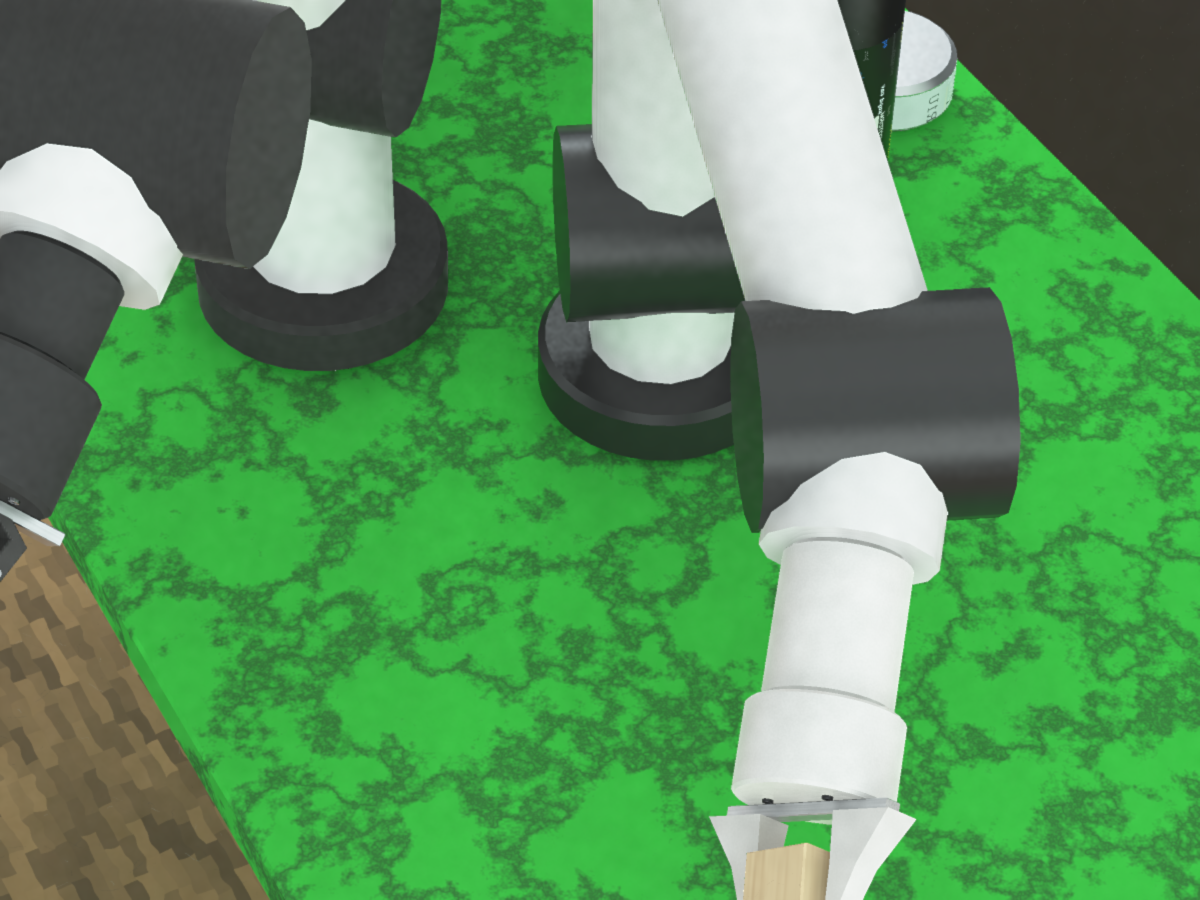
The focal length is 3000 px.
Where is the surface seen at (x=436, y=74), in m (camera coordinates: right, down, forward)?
(-0.102, -0.234, 1.868)

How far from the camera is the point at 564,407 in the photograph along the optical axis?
1.64 meters

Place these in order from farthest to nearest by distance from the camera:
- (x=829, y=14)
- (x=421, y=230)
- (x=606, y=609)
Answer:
(x=421, y=230)
(x=606, y=609)
(x=829, y=14)

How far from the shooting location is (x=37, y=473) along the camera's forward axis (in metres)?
1.19

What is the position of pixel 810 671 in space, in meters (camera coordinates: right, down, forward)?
(0.089, 0.094, 1.276)

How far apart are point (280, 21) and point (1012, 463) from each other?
1.206 ft

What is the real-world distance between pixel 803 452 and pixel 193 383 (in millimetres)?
496

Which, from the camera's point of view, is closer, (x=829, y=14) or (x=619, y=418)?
(x=829, y=14)

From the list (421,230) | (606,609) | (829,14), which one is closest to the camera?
(829,14)

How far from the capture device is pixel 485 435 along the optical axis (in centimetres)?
165.0

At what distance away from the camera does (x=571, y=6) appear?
1918 mm

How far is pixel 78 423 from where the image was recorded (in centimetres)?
120.7

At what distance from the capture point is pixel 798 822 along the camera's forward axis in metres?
1.47

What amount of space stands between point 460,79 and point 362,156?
0.851ft

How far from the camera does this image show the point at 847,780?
1254 mm

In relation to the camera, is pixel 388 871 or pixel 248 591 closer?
pixel 388 871

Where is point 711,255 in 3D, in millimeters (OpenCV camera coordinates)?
(58, -101, 1554)

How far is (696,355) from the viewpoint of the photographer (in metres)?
1.62

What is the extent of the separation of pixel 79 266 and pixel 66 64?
0.266 ft

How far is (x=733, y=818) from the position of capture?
1.30 meters

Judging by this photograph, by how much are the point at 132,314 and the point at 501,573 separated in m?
0.29

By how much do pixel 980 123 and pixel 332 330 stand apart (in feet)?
1.46
